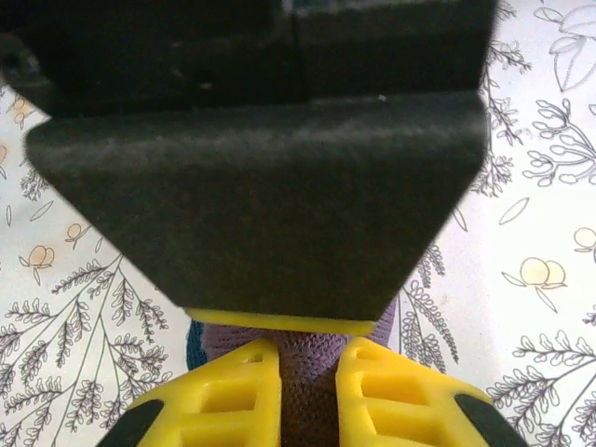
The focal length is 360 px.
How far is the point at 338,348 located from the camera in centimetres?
8.2

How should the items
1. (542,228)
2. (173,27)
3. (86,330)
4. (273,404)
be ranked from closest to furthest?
1. (173,27)
2. (273,404)
3. (542,228)
4. (86,330)

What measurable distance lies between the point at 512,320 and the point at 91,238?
0.170 meters

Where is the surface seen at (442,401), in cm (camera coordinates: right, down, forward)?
(2.4, 3.0, 6.1)

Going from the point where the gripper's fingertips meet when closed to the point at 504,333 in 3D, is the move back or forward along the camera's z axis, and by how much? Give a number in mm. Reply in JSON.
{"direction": "forward", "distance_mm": 24}

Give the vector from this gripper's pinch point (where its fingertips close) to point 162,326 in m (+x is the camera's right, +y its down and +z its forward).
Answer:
(-0.056, 0.006, 0.048)

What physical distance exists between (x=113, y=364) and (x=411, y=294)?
11.7 cm

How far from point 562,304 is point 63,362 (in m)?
0.186

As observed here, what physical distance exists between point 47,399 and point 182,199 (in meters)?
0.149

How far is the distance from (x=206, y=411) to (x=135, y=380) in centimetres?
8.5

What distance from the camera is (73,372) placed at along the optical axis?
144 millimetres

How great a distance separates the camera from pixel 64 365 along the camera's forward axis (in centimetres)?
14.5

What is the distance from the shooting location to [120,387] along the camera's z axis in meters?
0.138

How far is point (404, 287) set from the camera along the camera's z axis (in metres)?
0.128

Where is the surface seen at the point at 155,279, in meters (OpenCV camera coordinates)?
(-0.024, 0.009, 0.061)

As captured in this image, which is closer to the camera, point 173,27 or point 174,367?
point 173,27

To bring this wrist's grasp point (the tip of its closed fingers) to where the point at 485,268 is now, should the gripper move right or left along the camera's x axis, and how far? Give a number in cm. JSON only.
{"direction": "right", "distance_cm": 6.2}

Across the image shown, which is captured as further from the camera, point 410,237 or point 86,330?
point 86,330

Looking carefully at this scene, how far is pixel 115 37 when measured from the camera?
0.038 metres

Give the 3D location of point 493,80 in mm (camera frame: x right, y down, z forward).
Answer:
(76, -57, 143)

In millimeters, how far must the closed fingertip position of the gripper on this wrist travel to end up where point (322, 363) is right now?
15

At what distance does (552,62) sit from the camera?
0.140 m

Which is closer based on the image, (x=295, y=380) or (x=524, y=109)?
(x=295, y=380)

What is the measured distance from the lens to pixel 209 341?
10.0 cm

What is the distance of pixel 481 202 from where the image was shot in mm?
131

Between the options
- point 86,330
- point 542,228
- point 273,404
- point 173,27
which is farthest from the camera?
point 86,330
